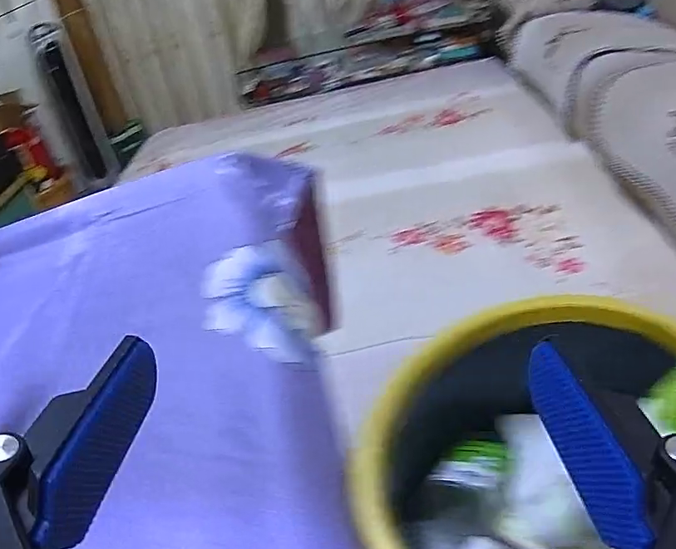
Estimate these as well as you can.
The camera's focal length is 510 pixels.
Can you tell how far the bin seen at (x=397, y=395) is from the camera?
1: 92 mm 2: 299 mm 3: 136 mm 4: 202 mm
2
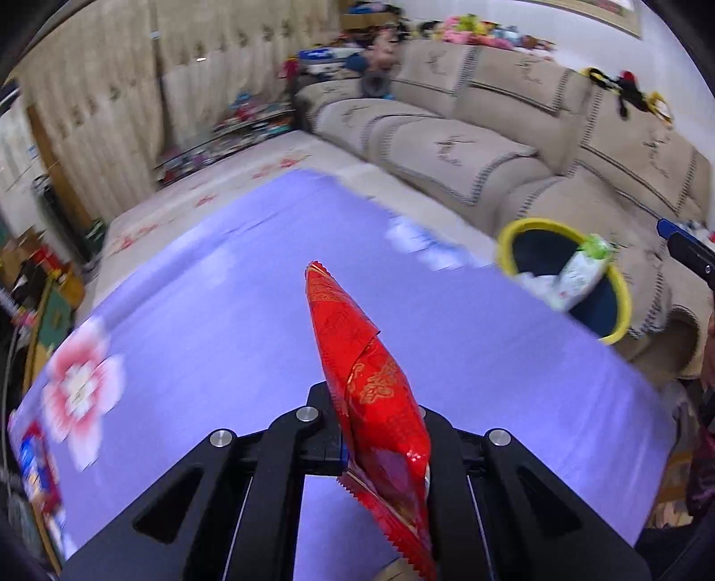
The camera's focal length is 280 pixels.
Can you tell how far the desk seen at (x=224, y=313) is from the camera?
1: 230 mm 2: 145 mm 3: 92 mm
1
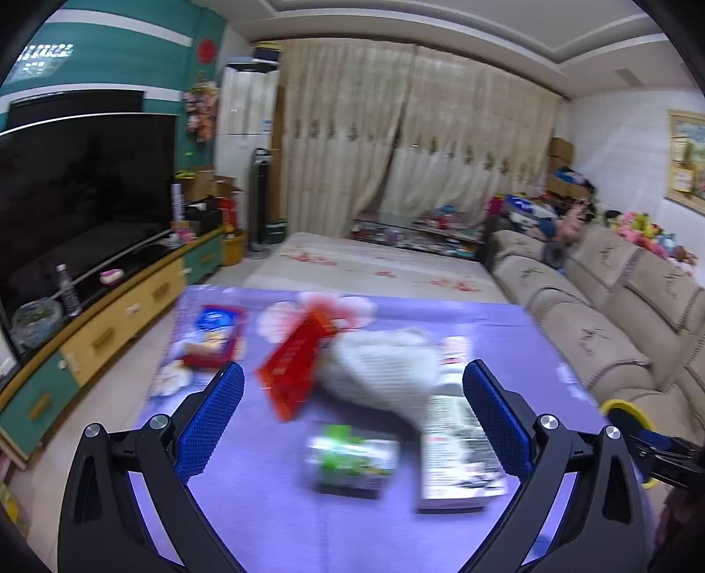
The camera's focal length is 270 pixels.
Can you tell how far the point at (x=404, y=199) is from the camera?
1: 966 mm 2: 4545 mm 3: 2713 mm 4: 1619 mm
3
